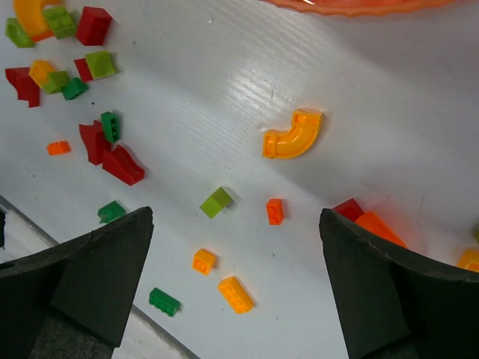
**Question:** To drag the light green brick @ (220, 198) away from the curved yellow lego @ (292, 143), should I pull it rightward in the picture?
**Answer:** no

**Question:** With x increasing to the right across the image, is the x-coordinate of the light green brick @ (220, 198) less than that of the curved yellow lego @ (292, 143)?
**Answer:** yes

